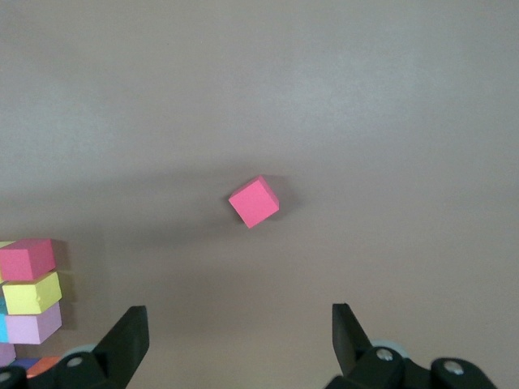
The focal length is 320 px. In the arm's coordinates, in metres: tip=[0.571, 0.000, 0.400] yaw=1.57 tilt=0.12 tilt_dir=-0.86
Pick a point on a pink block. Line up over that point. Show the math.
Pink block: pixel (255, 202)
Where the gripper would land: (273, 185)
Error right in the image ≈ -0.027 m
Error up in the image ≈ -0.018 m
Image right, in the arm's axes = (cos(yaw), sin(yaw)) = (cos(1.57), sin(1.57)) = (0.001, 1.000)
Image up, in the arm's axes = (-sin(yaw), cos(yaw)) = (-1.000, 0.001)
Move = error right × image right + error up × image up = -0.027 × (0.001, 1.000) + (-0.018) × (-1.000, 0.001) = (0.018, -0.027) m
Goal = tip + move = (0.571, 0.000) + (0.018, -0.027) = (0.589, -0.027) m
Length of the move = √(0.018² + (-0.027)²) = 0.032 m
Lined up before moving (within 0.02 m)? 0.032 ≥ 0.02, so no
